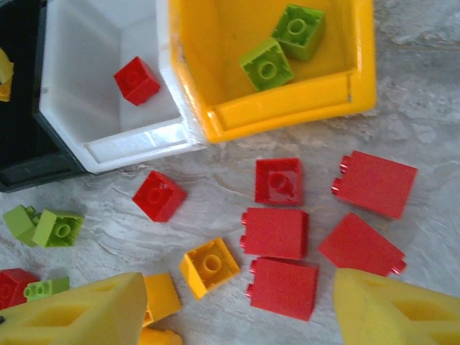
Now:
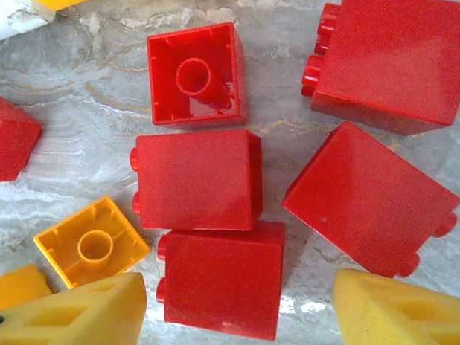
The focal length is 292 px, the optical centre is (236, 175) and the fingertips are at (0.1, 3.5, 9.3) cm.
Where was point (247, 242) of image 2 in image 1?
[298, 266]
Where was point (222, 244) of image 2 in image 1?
[284, 266]
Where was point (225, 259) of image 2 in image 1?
[285, 275]
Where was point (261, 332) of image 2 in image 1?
[301, 316]
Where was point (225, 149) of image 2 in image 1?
[290, 218]
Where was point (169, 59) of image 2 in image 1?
[265, 171]
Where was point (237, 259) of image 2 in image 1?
[291, 275]
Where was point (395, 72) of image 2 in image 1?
[375, 192]
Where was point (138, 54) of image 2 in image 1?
[245, 162]
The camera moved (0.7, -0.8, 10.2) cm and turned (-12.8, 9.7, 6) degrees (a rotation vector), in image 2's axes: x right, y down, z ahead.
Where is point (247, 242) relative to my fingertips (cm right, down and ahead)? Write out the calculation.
Match in image 1: (298, 266)
Lens distortion: small
With the camera's turn undone = (298, 266) rotated by (12.8, -9.7, -6) degrees = (251, 193)
Parallax in y = 193 - 242 = -49 px
Pixels from centre = 193 - 175 = 18 px
Depth = (focal length × move down - pixels from centre × move ahead) / parallax = (292 × (-0.8) - 18 × 10.2) / (-49) = (-233.6 - 183.6) / (-49) = -417.2 / (-49) = 8.5 cm
Right of the camera = (x - centre x) × depth / focal length = (247 - 236) × 8.5 / 292 = 0.3 cm
Down from the camera = (y - centre y) × depth / focal length = (242 - 175) × 8.5 / 292 = 2.0 cm
From the fingertips = (right, down, depth) - fingertips = (0.3, 2.0, 8.5) - (0.1, 3.5, 9.3) = (0.2, -1.5, -0.8) cm
Between the fingers? maybe
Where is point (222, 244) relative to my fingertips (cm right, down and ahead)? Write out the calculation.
Match in image 1: (284, 266)
Lens distortion: small
With the camera's turn undone = (284, 266) rotated by (12.8, -9.7, -6) degrees = (239, 195)
Parallax in y = 195 - 244 = -49 px
Pixels from centre = 195 - 175 = 20 px
Depth = (focal length × move down - pixels from centre × move ahead) / parallax = (292 × (-0.8) - 20 × 10.2) / (-49) = (-233.6 - 204) / (-49) = -437.6 / (-49) = 8.9 cm
Right of the camera = (x - centre x) × depth / focal length = (222 - 236) × 8.9 / 292 = -0.4 cm
Down from the camera = (y - centre y) × depth / focal length = (244 - 175) × 8.9 / 292 = 2.1 cm
From the fingertips = (right, down, depth) - fingertips = (-0.4, 2.1, 8.9) - (0.1, 3.5, 9.3) = (-0.5, -1.4, -0.4) cm
Between the fingers? maybe
